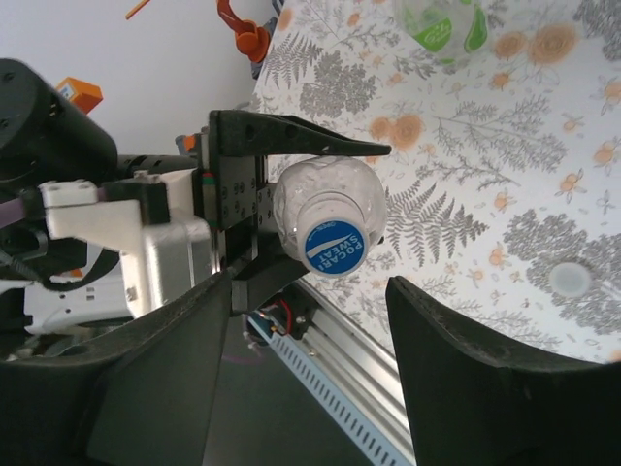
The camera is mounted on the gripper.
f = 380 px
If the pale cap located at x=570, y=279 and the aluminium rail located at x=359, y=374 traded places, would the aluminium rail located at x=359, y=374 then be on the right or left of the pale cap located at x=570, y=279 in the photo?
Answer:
Right.
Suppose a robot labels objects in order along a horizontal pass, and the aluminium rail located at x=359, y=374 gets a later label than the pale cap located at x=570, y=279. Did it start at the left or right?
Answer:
Right.
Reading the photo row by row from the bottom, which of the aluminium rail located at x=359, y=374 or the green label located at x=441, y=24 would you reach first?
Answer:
The aluminium rail.
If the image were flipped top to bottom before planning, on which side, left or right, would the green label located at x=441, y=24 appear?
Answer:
Right.
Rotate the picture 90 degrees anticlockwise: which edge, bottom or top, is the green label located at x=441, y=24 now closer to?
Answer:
Top.
